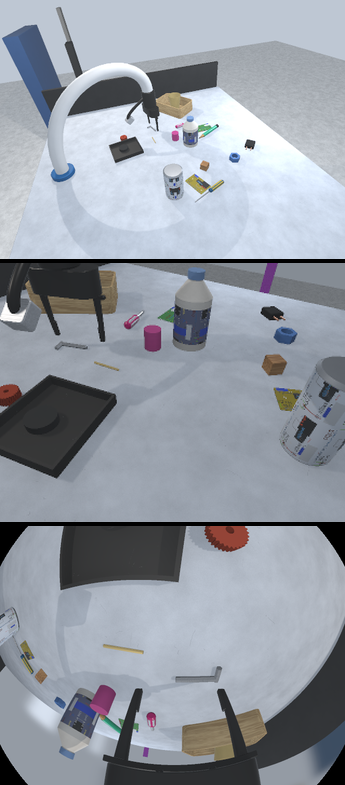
| the bin seen at <220, 733> depth from viewpoint | 201 mm. |
| depth to the gear seen at <226, 537> | 51 mm. |
| the marker seen at <110, 723> camera distance | 262 mm. |
| camera-to-bottle seen at <78, 723> distance | 138 mm. |
| farther from camera (the screwdriver seen at <151, 720> vs the hex key seen at <201, 678>) | The screwdriver. |
| the surface at <236, 690> distance to camera | 167 mm. |
